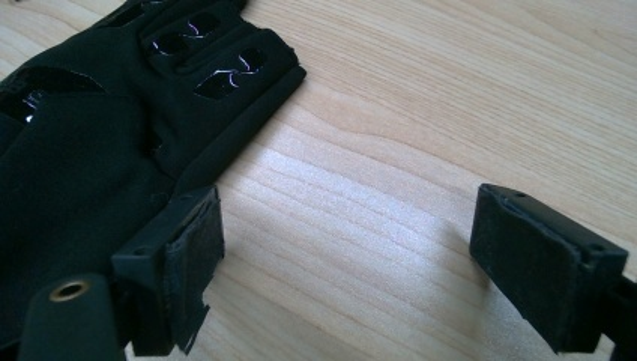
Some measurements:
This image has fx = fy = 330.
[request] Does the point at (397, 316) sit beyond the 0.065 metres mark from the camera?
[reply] Yes
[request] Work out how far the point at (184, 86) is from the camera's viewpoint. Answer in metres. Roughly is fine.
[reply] 0.12 metres
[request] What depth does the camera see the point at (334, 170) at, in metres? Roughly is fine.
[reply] 0.12 metres
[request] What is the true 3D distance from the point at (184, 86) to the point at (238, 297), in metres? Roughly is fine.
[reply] 0.08 metres
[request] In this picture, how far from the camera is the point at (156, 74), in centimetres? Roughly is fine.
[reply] 12 centimetres
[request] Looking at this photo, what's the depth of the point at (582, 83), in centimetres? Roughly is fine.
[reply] 14 centimetres
